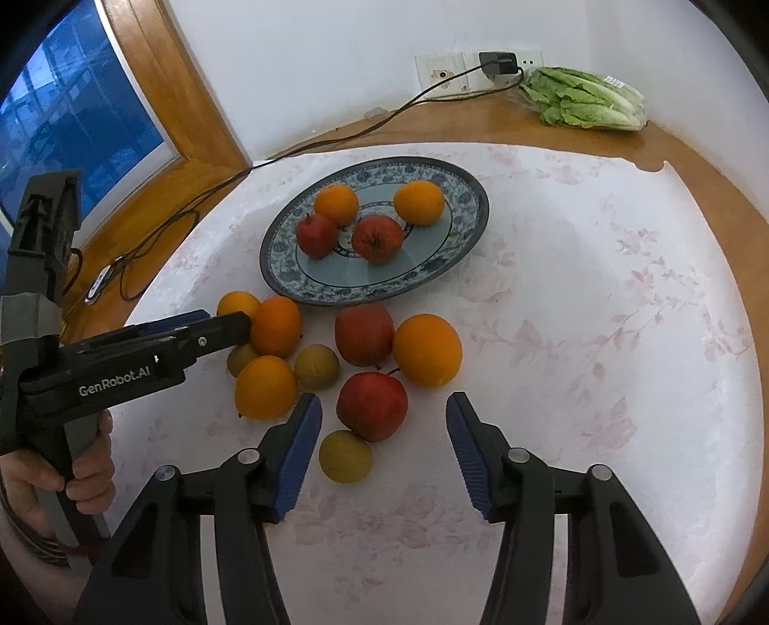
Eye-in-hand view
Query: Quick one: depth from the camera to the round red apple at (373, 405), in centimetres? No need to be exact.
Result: Around 12 centimetres.
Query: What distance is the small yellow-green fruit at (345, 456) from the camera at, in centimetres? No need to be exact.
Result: Around 12 centimetres.
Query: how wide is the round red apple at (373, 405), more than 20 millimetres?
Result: Yes.
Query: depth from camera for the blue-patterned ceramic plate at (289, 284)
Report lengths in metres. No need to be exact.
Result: Around 0.19 metres.
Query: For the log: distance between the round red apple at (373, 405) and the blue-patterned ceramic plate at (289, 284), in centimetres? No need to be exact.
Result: Around 11 centimetres.
